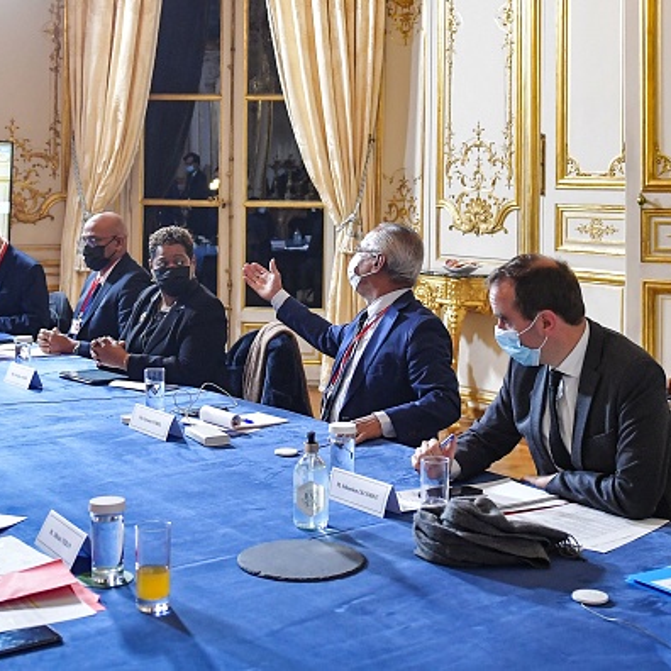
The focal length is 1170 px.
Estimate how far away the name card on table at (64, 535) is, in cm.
206.2
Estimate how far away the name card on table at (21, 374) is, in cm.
400.8
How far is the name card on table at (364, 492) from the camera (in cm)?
239.3
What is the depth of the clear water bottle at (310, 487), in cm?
224.3
